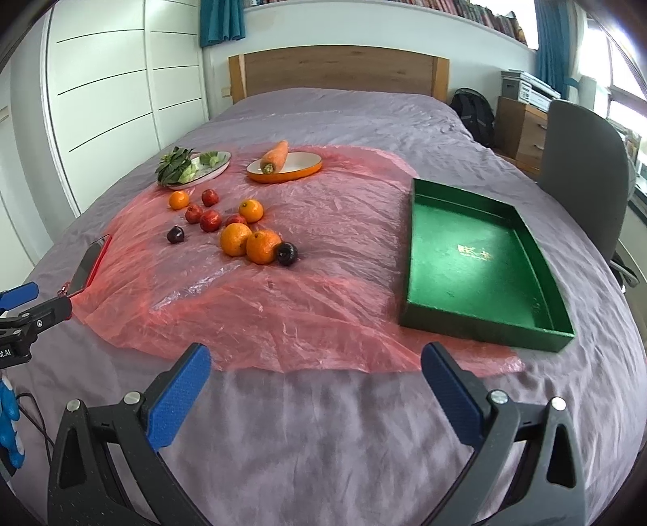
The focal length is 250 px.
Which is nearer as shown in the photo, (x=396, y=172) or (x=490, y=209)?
(x=490, y=209)

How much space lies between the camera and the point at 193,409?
16.7 centimetres

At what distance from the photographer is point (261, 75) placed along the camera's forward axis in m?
1.340

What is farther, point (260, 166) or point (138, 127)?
point (138, 127)

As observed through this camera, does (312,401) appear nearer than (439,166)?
Yes

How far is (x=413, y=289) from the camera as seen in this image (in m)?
0.255

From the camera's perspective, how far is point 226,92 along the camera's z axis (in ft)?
4.886

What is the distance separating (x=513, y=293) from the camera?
24.3 centimetres

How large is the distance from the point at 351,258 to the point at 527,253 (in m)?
0.300

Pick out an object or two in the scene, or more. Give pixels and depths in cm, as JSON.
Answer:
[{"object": "purple-sheeted bed", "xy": [324, 425], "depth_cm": 16.2}, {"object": "rectangular green tray", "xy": [481, 263], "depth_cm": 28.4}, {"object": "pink plastic sheet", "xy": [324, 283], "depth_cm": 25.2}]

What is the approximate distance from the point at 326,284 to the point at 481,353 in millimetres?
173

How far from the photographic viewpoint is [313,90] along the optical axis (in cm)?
119.7

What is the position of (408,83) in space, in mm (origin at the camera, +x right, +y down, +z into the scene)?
(619, -1254, 1235)

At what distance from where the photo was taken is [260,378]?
19.2cm

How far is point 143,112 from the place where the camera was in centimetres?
93.8

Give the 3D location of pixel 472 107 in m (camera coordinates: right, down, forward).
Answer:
(1.053, -1.099, 1.152)

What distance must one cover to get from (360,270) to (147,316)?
243 millimetres

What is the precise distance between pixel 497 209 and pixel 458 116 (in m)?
1.356
